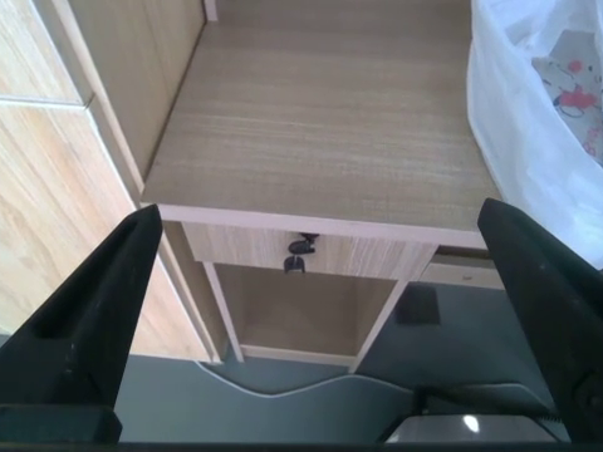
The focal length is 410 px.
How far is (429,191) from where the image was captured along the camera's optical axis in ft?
1.434

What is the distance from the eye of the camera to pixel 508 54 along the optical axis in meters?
0.404

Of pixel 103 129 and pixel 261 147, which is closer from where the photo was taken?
pixel 103 129

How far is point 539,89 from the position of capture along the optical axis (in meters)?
0.371

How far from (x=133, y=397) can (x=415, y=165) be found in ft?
2.825

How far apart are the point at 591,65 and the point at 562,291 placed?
0.571 m

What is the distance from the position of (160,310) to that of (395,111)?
487 mm

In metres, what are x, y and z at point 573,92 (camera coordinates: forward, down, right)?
(0.534, -0.165, 0.335)

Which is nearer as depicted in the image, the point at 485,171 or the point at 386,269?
the point at 485,171

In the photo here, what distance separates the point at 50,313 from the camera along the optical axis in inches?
3.29

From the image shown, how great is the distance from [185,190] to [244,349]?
0.622 metres

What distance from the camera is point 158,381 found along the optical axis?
0.978 metres

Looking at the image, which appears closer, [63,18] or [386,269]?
[63,18]

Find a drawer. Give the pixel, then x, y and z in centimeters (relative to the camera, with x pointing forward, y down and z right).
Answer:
(243,245), at (48.7, 2.4, -7.0)

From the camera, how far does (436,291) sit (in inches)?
46.17

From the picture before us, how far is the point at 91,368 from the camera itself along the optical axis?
8.2 cm

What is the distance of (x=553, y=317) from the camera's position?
0.318 ft

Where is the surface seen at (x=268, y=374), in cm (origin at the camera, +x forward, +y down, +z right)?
(100.3, 36.4, -8.3)

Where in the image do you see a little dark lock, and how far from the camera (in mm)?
[302, 251], 453 mm
